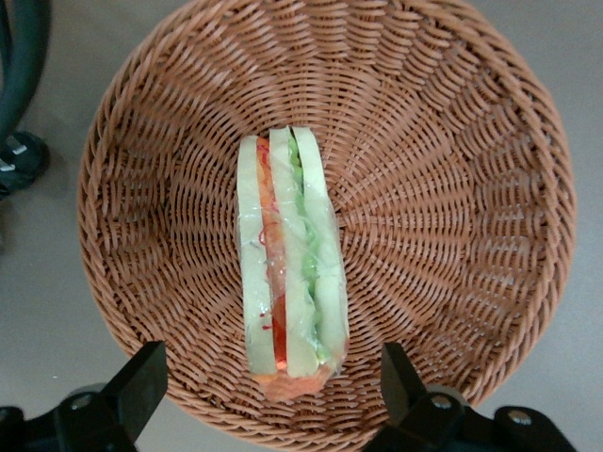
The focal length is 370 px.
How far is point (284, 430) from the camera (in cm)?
24.0
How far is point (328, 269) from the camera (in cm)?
17.3
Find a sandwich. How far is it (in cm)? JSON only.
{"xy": [287, 264], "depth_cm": 17.0}
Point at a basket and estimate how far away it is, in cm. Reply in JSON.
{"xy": [451, 187], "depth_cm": 24.1}
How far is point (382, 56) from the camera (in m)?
0.227
